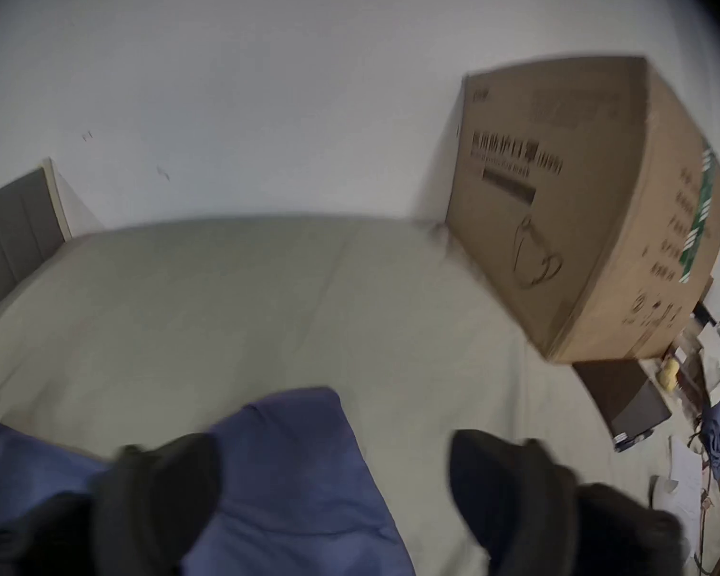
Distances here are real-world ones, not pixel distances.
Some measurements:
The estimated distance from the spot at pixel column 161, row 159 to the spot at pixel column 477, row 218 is 952mm.
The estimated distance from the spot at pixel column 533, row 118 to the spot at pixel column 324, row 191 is 600mm.
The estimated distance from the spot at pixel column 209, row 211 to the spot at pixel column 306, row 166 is 352mm.
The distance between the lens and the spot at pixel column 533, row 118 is 386mm.
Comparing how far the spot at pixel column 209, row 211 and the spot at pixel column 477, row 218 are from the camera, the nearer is the spot at pixel column 477, row 218.
